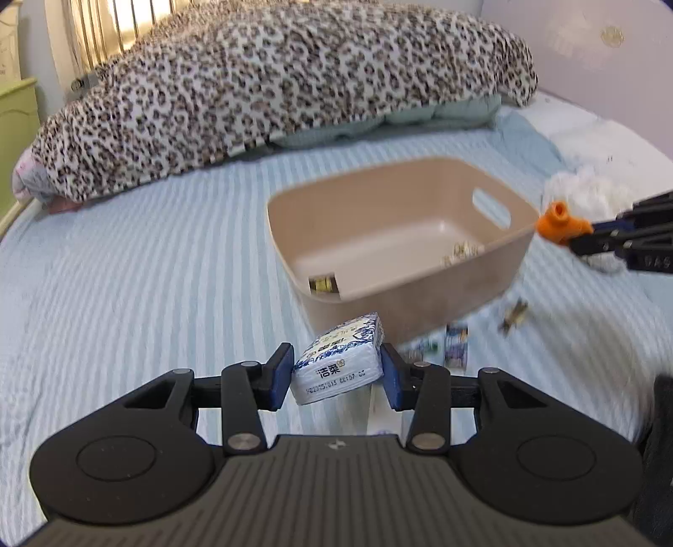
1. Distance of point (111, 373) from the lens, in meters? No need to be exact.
0.31m.
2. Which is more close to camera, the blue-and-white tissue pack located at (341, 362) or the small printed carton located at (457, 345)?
The blue-and-white tissue pack.
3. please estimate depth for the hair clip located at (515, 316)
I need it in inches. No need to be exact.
14in.
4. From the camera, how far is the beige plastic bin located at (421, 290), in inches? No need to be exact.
11in.
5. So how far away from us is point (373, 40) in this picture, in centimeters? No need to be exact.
58cm.
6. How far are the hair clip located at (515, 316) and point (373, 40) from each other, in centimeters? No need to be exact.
65cm.
